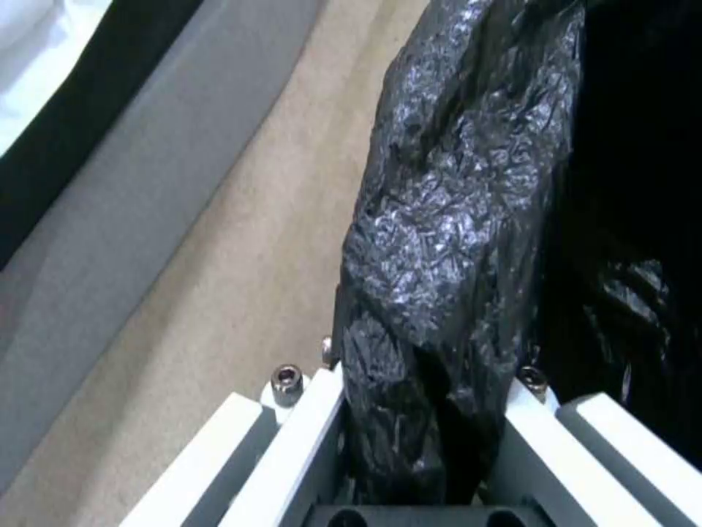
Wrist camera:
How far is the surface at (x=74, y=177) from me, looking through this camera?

Roughly 0.415 metres from the viewpoint.

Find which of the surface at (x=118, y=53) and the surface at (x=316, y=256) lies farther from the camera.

The surface at (x=316, y=256).

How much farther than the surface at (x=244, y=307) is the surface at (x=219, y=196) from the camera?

About 0.094 metres.

